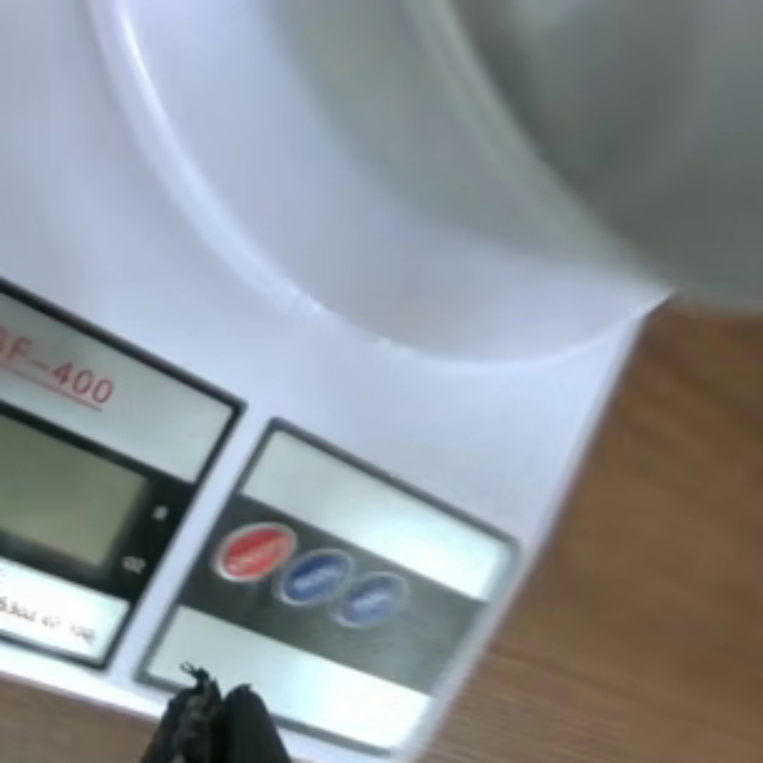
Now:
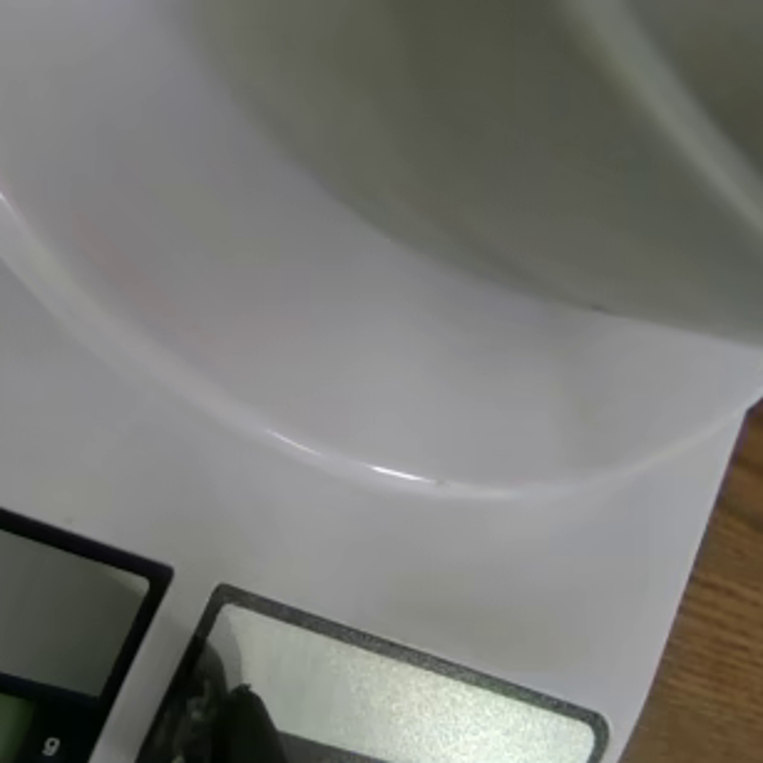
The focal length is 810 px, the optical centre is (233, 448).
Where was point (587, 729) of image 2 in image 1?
[506, 547]
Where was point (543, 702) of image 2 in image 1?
[476, 524]
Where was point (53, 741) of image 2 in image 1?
[162, 509]
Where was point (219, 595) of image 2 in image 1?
[274, 423]
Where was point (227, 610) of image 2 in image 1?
[277, 434]
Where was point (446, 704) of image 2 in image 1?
[411, 517]
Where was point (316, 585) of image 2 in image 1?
[335, 425]
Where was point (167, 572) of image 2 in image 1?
[244, 405]
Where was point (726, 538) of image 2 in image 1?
[624, 441]
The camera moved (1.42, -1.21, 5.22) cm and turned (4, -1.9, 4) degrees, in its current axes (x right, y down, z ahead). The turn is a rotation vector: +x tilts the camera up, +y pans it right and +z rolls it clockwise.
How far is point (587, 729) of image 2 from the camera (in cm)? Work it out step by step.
Match in image 1: (506, 547)
Lens distortion: small
With the camera's turn undone = (506, 547) rotated by (-4, 1.9, -4) degrees = (548, 586)
Parallax in y = 586 - 729 = -143 px
Pixels from centre = 586 - 448 = 138 px
Depth = (focal length · move down - pixels from centre · move ahead) / parallax = (810 · (-1.21) - 138 · 5.22) / (-143) = (-980.1 - 720.36) / (-143) = -1700.46 / (-143) = 11.9 cm
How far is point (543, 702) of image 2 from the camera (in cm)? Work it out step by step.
Match in image 1: (476, 524)
Lens distortion: small
With the camera's turn undone = (476, 524) rotated by (-4, 1.9, -4) degrees = (515, 564)
Parallax in y = 564 - 702 = -138 px
Pixels from centre = 564 - 448 = 116 px
Depth = (focal length · move down - pixels from centre · move ahead) / parallax = (810 · (-1.21) - 116 · 5.22) / (-138) = (-980.1 - 605.52) / (-138) = -1585.62 / (-138) = 11.5 cm
